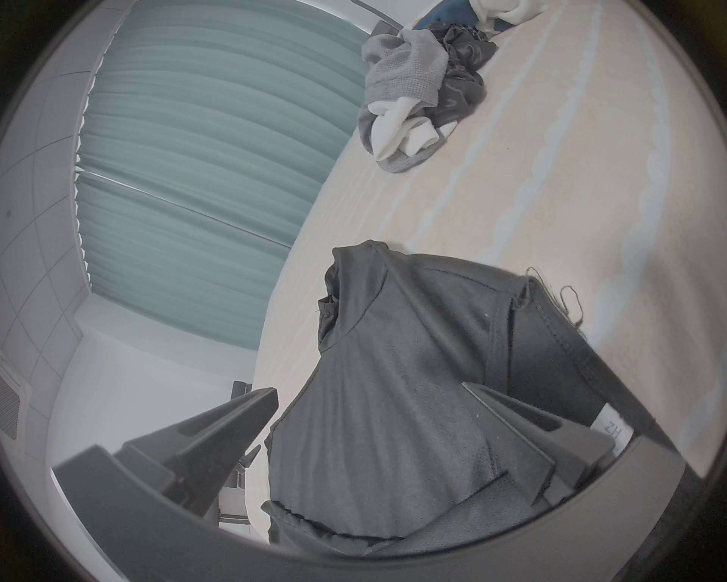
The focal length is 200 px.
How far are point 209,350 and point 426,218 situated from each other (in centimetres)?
273.5

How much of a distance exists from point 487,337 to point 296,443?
1.074 ft

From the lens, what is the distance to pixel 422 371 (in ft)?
0.42

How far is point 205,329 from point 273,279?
1195 mm

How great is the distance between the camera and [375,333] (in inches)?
7.35

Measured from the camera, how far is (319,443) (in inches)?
8.18

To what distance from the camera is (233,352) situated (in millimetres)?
2147

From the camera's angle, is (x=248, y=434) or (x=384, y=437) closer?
(x=248, y=434)

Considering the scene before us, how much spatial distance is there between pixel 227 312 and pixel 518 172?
2383 millimetres

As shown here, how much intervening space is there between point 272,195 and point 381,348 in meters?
1.48

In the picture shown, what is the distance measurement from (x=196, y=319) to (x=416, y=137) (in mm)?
2572

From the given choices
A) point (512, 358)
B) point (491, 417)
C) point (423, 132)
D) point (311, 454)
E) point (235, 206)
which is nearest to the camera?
point (491, 417)

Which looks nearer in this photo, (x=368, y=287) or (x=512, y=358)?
(x=512, y=358)

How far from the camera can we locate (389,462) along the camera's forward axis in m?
0.12

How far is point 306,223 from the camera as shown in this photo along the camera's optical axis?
1.04 meters

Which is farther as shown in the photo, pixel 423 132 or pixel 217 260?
pixel 217 260

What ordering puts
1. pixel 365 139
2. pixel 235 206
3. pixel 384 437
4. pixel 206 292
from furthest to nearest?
pixel 206 292 → pixel 235 206 → pixel 365 139 → pixel 384 437

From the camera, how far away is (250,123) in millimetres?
913

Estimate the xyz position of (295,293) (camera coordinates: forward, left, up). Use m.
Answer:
(0.625, 0.221, -0.007)

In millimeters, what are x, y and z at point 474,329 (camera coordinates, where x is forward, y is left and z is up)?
(105, -66, -22)

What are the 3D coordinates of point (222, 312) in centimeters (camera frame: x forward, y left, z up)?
(184.4, 152.7, -22.5)

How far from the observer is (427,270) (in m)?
0.15

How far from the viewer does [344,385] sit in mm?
204
